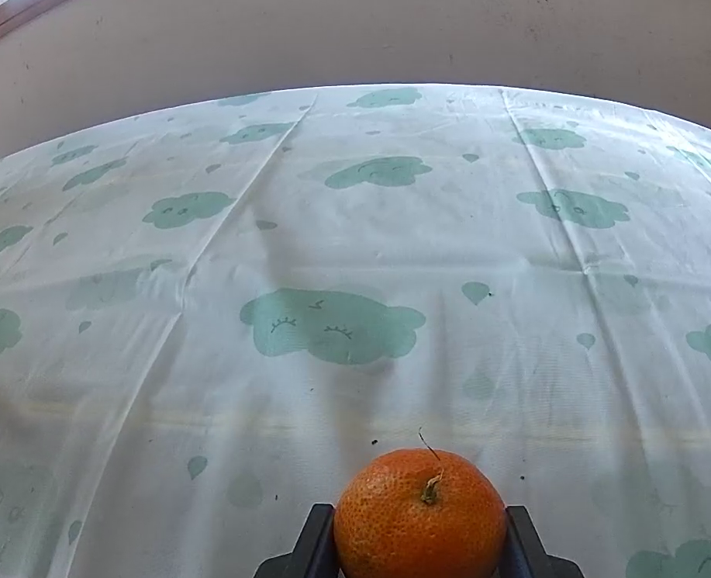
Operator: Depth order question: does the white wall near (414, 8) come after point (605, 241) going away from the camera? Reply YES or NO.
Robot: YES
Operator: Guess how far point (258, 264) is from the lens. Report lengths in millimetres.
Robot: Somewhere near 223 millimetres.
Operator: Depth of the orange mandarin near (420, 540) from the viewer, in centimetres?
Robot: Roughly 8.6 centimetres from the viewpoint.
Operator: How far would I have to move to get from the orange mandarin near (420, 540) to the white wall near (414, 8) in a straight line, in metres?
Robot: Just about 0.700 metres.
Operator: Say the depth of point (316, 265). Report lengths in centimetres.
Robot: Point (316, 265) sits about 21.8 centimetres away.
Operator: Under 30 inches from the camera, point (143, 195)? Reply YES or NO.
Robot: YES
